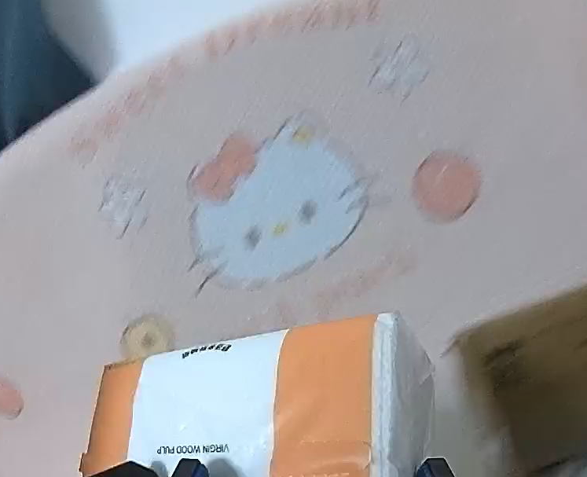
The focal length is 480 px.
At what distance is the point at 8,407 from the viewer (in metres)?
0.583

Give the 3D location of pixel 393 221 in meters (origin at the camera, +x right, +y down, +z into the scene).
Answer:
(0.101, -0.018, 0.487)

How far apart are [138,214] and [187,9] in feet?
0.812

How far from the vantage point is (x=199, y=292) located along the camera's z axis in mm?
511

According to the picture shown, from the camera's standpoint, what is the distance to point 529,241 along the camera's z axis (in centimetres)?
46.8

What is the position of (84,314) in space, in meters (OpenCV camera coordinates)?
(-0.250, 0.082, 0.535)

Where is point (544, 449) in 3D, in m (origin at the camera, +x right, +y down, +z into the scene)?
(0.177, 0.141, 0.282)

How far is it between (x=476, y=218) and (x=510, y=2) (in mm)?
244

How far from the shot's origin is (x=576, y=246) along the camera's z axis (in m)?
0.452

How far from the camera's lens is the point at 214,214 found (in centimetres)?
50.0

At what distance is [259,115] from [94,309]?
28.9cm

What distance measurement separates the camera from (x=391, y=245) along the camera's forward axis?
1.605 ft

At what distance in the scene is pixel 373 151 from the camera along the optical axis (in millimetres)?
480

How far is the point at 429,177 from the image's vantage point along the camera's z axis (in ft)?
1.570

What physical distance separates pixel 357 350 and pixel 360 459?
0.090 feet

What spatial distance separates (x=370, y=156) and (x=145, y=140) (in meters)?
0.233

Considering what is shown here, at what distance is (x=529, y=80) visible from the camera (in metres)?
0.451

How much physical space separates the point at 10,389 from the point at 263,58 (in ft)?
1.773
